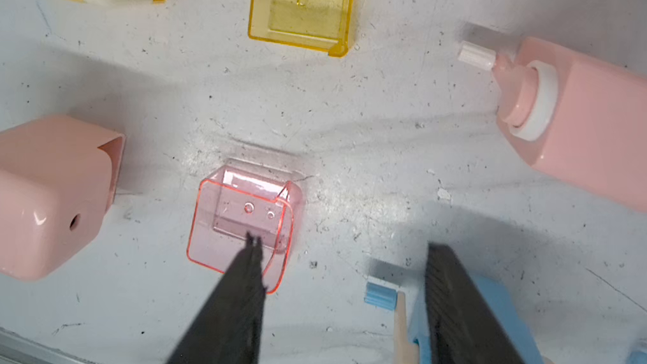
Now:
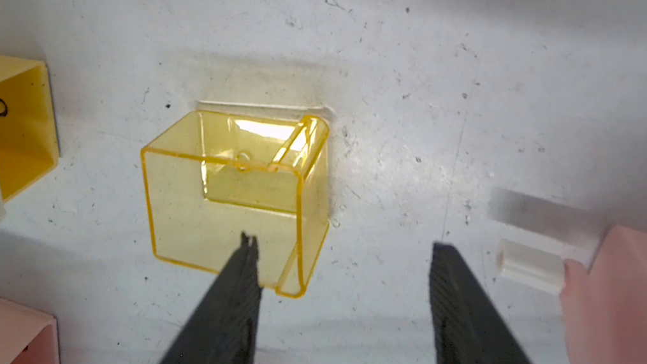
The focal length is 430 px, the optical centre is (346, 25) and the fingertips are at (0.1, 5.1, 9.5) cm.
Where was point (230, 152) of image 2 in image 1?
out of view
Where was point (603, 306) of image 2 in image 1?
[520, 82]
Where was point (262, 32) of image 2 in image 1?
out of view
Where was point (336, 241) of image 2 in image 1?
[356, 60]
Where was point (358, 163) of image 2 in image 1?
[376, 3]
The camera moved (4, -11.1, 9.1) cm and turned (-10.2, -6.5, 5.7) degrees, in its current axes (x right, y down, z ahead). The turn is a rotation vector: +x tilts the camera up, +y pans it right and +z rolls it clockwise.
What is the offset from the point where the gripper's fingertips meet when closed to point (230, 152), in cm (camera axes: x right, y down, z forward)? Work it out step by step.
Match in image 1: out of view, so can't triangulate
Estimated depth ≈ 16.9 cm
Right of the camera ≈ -4.6 cm
Down from the camera ≈ 4.6 cm
Offset = (right, down, depth) − fingertips = (-4.6, 4.6, 16.9) − (0.1, 5.1, 9.5) = (-4.7, -0.5, 7.4) cm
Would closing now pinch that exact spot? no
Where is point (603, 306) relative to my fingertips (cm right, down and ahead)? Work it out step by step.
Match in image 1: (520, 82)
Lens distortion: small
Corrected for the turn = (520, 82) rotated by (10.2, 6.5, -5.7) degrees = (580, -15)
Parallax in y = -15 − 306 = -321 px
Pixels from centre = -15 − 25 = -40 px
Depth = (focal length × move down − pixels from centre × move ahead) / parallax = (430 × (-11.1) − (-40) × 9.1) / (-321) = (-4773 − (-364)) / (-321) = -4409 / (-321) = 13.7 cm
Right of the camera ≈ 8.2 cm
Down from the camera ≈ 8.4 cm
Offset = (right, down, depth) − fingertips = (8.2, 8.4, 13.7) − (0.1, 5.1, 9.5) = (8.1, 3.3, 4.2) cm
Would closing now pinch that exact spot? no
